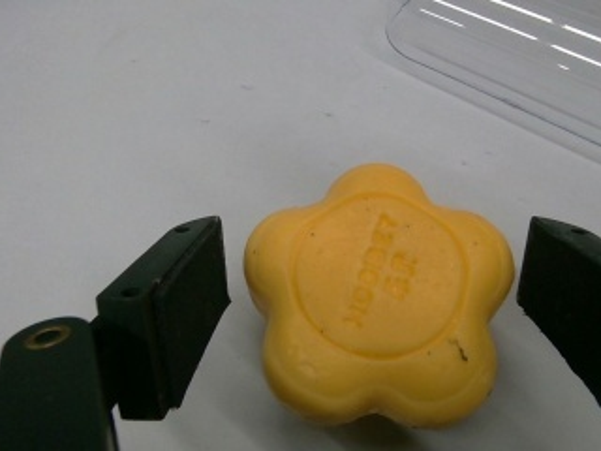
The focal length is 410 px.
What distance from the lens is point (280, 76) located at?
6.55 inches

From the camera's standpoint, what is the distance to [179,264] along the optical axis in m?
0.075

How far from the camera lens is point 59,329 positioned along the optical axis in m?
0.065

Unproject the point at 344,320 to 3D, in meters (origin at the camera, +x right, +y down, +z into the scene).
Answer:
(0.009, 0.020, 0.085)

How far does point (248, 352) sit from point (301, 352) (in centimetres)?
3.8

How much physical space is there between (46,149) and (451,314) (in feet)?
0.512

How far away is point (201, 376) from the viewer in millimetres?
117

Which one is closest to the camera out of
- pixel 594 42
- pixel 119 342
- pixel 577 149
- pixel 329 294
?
pixel 119 342

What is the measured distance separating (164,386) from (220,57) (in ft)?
0.474

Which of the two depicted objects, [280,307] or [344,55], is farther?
[344,55]

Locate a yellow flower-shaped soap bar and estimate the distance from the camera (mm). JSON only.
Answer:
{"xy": [378, 297], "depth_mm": 86}

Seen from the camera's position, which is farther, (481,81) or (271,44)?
(271,44)

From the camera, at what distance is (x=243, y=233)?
135 mm

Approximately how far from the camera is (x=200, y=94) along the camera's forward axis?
166 millimetres

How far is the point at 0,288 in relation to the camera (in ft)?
0.446

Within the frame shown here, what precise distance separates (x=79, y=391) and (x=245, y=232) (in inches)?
3.35

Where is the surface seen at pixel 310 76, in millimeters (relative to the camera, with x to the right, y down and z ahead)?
(4, -60, 165)

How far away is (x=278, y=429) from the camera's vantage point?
0.108m
